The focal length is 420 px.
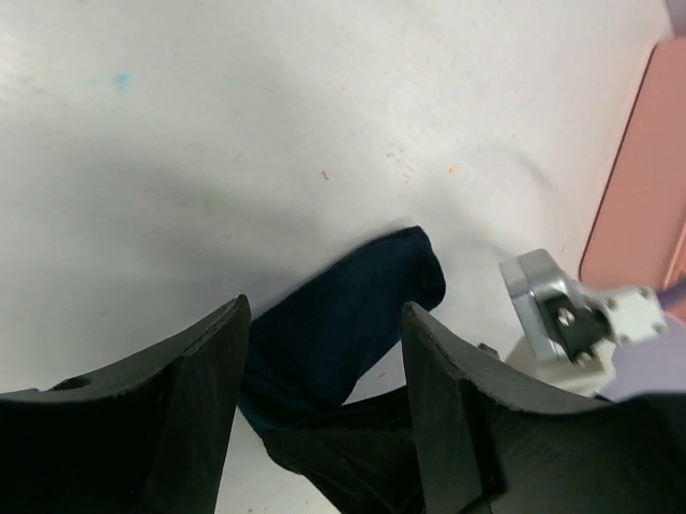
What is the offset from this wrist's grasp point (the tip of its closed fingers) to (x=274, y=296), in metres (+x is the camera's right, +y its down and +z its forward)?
(-0.030, 0.002, 0.076)

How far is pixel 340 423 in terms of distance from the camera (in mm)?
216

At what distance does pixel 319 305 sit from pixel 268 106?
10.7cm

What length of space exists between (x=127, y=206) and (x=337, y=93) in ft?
0.389

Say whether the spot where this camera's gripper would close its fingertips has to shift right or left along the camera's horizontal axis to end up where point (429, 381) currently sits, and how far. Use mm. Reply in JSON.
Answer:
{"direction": "right", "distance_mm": 27}

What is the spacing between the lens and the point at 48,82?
0.477 ft

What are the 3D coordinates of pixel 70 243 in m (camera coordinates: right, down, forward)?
(-0.105, -0.006, 0.161)

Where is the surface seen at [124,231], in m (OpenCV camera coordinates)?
(-0.089, -0.012, 0.172)

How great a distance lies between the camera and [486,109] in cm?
30.0

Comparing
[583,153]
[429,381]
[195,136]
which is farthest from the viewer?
[583,153]

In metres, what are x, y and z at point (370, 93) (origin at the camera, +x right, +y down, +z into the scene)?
(0.016, -0.093, 0.234)

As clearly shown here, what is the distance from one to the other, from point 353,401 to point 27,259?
20.4 centimetres

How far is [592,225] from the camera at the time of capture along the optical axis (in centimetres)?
46.6

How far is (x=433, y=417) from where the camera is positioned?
0.097 m

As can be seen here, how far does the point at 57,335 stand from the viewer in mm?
165

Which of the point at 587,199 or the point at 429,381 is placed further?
the point at 587,199

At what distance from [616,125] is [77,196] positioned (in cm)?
50.4

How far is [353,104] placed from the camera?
0.748ft

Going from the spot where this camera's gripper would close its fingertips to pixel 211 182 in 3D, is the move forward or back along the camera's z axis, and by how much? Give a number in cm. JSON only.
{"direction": "forward", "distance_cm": 4.1}

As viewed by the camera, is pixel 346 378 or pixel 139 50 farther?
pixel 346 378

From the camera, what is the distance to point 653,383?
0.610m

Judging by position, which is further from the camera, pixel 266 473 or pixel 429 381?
pixel 266 473

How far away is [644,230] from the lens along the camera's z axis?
0.422 meters

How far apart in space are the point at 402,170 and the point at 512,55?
0.445 feet

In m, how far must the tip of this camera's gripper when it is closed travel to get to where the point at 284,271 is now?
0.081

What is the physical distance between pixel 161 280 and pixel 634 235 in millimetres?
455

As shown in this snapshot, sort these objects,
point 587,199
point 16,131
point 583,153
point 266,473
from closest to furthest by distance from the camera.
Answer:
1. point 16,131
2. point 266,473
3. point 583,153
4. point 587,199
